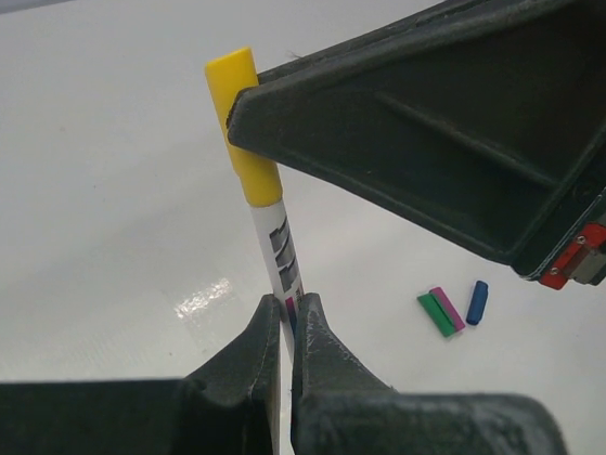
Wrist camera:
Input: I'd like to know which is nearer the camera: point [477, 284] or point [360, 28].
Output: Point [477, 284].
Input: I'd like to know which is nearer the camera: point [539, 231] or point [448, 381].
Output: Point [539, 231].
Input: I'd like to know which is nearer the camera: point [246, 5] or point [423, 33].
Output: Point [423, 33].
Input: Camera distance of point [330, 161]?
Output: 0.105 metres.
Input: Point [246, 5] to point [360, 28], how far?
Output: 0.151 metres.
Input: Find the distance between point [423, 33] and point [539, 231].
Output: 0.056 metres.
